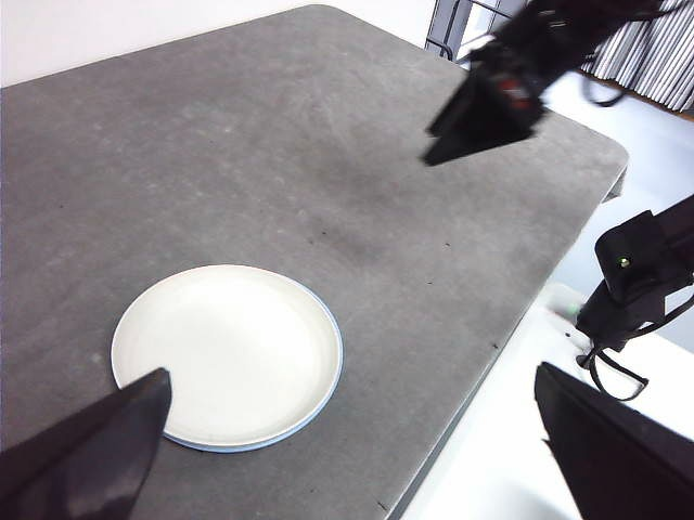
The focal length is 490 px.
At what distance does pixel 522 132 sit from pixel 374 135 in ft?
1.369

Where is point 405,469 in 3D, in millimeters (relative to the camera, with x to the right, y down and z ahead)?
(44, 184, 434)

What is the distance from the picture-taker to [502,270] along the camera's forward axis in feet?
2.082

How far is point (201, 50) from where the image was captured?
908 mm

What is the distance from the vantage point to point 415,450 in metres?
0.448

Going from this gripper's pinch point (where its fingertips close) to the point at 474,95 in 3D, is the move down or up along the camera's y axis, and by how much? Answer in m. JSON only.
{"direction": "up", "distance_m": 0.168}

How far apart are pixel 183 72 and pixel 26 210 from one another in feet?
1.286

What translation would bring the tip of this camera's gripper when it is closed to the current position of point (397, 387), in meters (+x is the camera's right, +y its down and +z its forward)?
(0.041, 0.096, 0.366)

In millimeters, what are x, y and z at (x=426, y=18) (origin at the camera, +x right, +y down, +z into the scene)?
(234, -796, 1626)

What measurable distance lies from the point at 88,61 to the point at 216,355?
62.1cm

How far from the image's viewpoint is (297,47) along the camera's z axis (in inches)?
38.76

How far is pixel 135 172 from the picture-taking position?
2.116 ft

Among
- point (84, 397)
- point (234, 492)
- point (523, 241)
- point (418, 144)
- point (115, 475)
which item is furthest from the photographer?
point (418, 144)

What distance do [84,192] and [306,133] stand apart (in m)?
0.329

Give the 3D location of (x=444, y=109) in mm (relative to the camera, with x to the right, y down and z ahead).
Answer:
(82, -140, 458)

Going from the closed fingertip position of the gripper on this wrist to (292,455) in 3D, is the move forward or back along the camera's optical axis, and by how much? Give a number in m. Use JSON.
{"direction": "forward", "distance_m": 0.303}

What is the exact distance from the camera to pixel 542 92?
41.3 centimetres

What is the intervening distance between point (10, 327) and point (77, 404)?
0.111 metres

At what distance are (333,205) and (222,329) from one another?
9.67 inches

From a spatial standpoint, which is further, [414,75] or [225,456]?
[414,75]

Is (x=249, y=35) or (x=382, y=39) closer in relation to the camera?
(x=249, y=35)

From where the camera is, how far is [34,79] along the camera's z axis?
2.465ft

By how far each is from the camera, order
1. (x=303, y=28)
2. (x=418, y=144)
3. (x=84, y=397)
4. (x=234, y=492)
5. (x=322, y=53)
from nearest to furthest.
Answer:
1. (x=234, y=492)
2. (x=84, y=397)
3. (x=418, y=144)
4. (x=322, y=53)
5. (x=303, y=28)

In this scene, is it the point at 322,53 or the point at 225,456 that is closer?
the point at 225,456

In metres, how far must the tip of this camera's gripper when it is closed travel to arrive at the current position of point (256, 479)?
0.333

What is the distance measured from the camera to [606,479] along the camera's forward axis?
9.2cm

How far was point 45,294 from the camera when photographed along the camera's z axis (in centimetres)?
49.6
